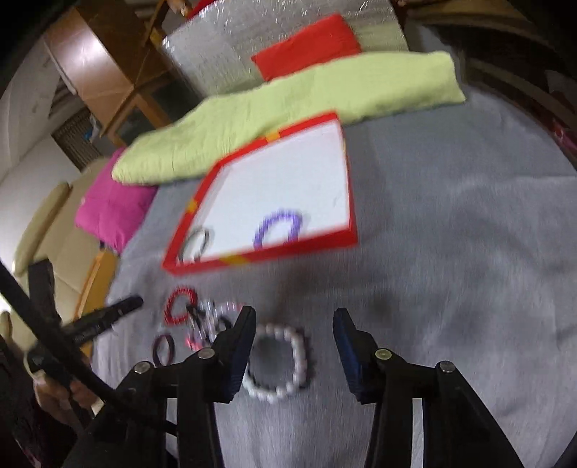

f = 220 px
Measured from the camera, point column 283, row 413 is 5.4 in away.
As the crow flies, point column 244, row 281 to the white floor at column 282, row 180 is 6.1 in.
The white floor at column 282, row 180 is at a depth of 11.8 in.
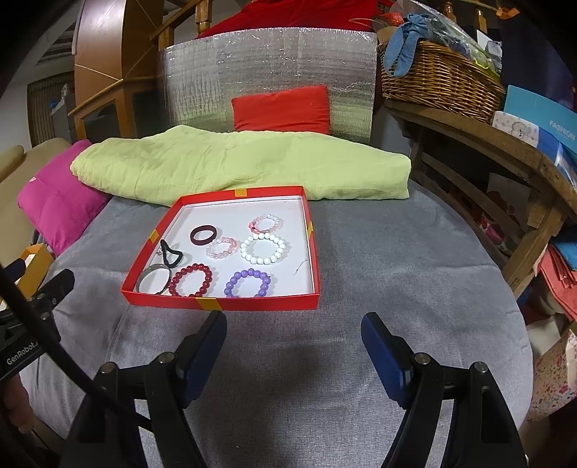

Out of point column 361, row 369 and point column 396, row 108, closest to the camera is point column 361, row 369.
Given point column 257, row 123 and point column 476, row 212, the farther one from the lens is point column 257, row 123.
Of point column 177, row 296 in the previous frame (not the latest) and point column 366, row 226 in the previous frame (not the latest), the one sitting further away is point column 177, row 296 in the previous frame (not the latest).
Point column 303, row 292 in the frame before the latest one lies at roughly 7.5 in from the camera.
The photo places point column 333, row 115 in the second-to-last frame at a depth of 12.5 in.
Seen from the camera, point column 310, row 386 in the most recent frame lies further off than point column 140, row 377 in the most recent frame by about 4.9 in.
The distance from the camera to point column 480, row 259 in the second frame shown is 12.7 in.
